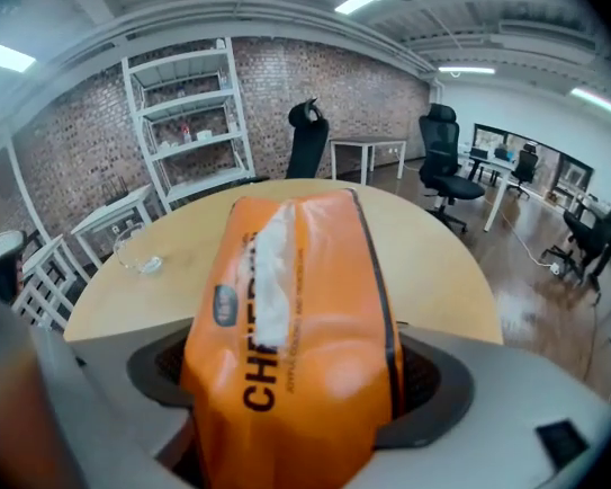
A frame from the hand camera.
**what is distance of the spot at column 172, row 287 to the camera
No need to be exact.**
26 cm

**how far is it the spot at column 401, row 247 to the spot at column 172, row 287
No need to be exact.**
44 cm

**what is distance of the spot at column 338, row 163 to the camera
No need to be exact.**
283 cm

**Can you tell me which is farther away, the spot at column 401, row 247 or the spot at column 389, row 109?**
the spot at column 389, row 109

